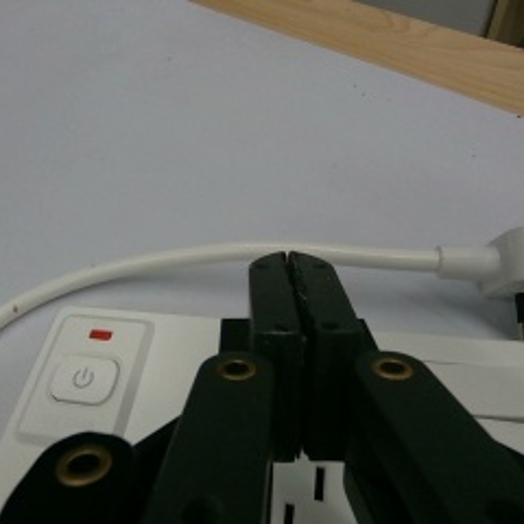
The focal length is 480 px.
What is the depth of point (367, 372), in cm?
7.1
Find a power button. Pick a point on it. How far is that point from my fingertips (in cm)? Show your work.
Where the fingertips would meet: at (283, 289), depth ≈ 11.2 cm
Power button: at (84, 380), depth ≈ 12.9 cm
Ahead = object depth - fingertip depth = 12.9 - 11.2 = 1.7 cm
Right of the fingertips ≈ -5.3 cm
Down from the fingertips ≈ 2.6 cm
Total distance = √(ahead² + right² + down²) = √(1.7² + (-5.3)² + 2.6²) = 6.1 cm
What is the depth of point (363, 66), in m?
0.26
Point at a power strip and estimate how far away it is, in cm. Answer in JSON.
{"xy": [118, 359], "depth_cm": 13.3}
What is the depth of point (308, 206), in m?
0.20
